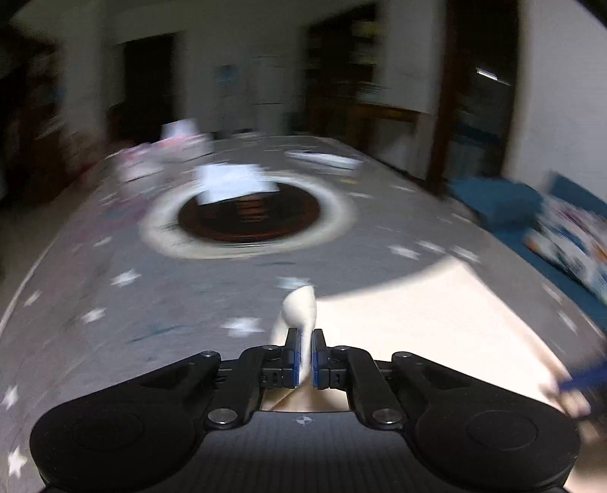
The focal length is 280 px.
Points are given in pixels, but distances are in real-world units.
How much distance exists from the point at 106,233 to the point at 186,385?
0.37 metres

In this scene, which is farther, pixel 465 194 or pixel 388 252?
pixel 465 194

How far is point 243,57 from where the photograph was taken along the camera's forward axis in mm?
3574

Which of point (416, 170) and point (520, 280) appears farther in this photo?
point (416, 170)

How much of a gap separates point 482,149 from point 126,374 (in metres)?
3.66

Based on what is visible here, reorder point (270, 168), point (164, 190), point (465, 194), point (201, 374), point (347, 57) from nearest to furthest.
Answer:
point (201, 374)
point (164, 190)
point (270, 168)
point (465, 194)
point (347, 57)

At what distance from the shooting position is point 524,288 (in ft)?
0.88

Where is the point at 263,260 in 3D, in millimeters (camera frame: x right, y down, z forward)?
(-44, -7, 291)

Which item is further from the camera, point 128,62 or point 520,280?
point 128,62

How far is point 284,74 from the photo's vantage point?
3959mm

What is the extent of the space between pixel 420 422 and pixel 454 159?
3.28m

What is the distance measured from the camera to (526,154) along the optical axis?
1.30 metres

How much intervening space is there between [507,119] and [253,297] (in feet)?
6.73

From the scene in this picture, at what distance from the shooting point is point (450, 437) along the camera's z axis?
0.04 metres

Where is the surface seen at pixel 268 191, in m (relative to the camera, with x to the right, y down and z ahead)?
(-0.063, -0.125, 0.457)

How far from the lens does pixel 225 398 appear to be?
6.7cm

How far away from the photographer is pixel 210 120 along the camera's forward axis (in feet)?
13.15

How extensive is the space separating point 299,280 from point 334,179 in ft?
1.04

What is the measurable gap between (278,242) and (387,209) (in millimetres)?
191

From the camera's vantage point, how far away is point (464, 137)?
254.1 cm

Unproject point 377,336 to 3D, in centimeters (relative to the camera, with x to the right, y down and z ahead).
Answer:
(5.4, 5.3, 20.5)

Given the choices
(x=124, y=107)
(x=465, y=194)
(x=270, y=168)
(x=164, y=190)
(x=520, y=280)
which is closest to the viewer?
(x=520, y=280)

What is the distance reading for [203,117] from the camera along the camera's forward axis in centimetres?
394.4
